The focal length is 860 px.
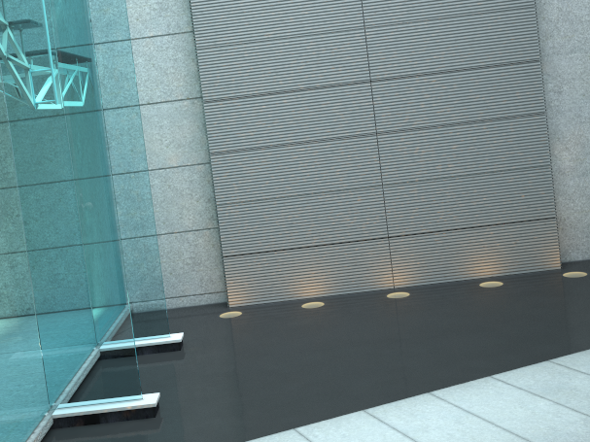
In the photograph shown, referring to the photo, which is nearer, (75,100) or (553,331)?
(75,100)

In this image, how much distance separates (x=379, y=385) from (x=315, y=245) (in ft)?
5.64

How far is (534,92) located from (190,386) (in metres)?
2.69

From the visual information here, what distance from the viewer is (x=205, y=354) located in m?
4.26

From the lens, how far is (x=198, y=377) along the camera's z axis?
3900 mm

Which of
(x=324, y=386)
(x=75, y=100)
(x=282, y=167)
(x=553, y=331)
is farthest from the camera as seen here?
(x=282, y=167)

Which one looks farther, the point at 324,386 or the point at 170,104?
the point at 170,104

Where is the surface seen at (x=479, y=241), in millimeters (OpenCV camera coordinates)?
(1093, 118, 5186)

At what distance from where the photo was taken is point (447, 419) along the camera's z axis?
9.65ft

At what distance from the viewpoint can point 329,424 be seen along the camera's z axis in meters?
3.01

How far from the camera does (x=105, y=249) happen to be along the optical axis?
3402mm

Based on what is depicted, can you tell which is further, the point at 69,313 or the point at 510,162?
the point at 510,162

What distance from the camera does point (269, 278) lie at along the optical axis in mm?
5182

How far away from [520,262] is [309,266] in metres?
1.25

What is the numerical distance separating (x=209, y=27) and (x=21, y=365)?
8.16ft

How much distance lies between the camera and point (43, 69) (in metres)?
3.30

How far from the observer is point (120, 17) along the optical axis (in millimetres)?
4199

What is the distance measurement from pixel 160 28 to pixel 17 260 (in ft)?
7.57

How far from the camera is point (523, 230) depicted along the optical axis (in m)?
5.18

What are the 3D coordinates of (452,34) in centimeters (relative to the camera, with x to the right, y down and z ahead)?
(92, -109, 502)

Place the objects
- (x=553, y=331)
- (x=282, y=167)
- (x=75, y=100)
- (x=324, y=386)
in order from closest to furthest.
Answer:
(x=75, y=100), (x=324, y=386), (x=553, y=331), (x=282, y=167)

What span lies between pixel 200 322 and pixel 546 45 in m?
2.64

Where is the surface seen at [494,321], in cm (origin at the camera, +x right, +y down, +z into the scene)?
(97, 48, 428)
